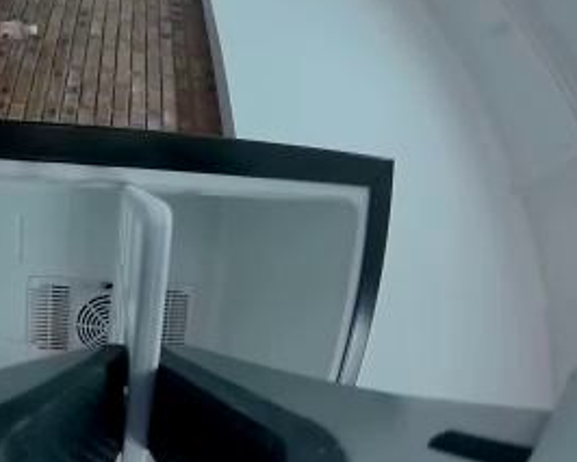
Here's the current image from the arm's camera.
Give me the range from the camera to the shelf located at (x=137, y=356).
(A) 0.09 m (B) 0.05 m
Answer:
A
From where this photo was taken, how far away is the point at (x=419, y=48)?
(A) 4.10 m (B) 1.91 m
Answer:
B
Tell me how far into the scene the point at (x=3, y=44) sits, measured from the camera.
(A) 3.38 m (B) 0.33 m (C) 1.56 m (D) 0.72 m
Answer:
D
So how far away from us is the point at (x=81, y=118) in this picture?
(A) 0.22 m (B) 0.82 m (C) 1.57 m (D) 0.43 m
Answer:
B
